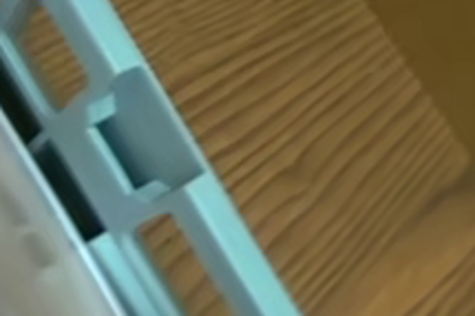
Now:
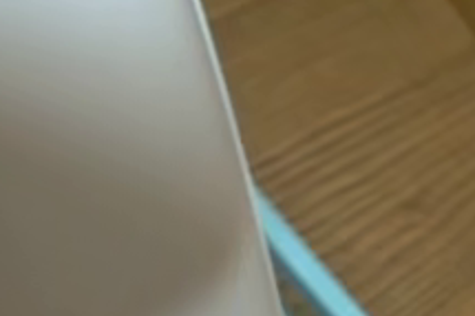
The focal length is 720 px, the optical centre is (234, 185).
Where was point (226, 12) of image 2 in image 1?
out of view
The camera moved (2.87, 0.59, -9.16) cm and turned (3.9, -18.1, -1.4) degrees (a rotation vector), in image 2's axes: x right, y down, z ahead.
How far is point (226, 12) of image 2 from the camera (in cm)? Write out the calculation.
Same point in image 1: out of view, so can't triangulate
Depth by eye ≈ 39.3 cm
